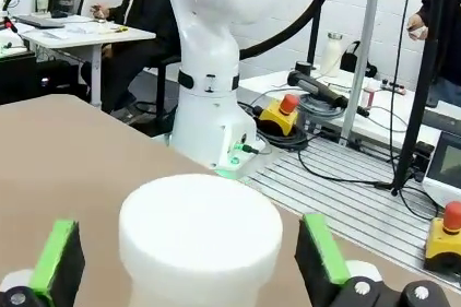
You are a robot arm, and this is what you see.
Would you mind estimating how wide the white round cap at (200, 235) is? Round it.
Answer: Something like 5 centimeters.
